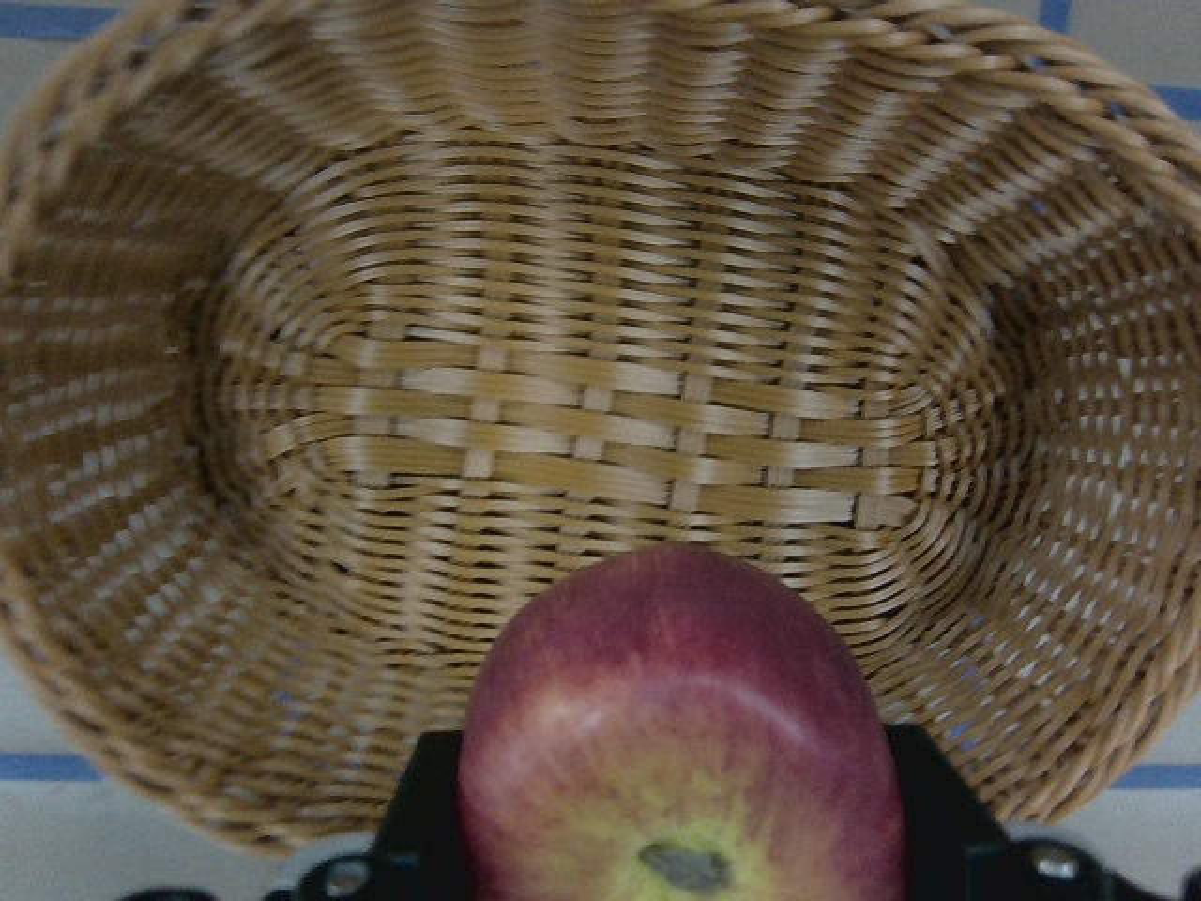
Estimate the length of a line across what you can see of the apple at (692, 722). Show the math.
Physical size ≈ 6.2 cm
Edges: (466, 722), (879, 722)
Size in the image = 879 - 466 = 413 px
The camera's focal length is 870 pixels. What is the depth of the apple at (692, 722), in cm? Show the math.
Depth = focal length · physical size / size in the image = 870 · 6.2 / 413 = 13.1 cm
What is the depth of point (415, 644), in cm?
28.5
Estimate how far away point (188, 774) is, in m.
0.23
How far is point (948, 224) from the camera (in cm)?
27.2
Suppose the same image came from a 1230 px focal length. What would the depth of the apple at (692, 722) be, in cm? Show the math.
Depth = focal length · physical size / size in the image = 1230 · 6.2 / 413 = 18.5 cm
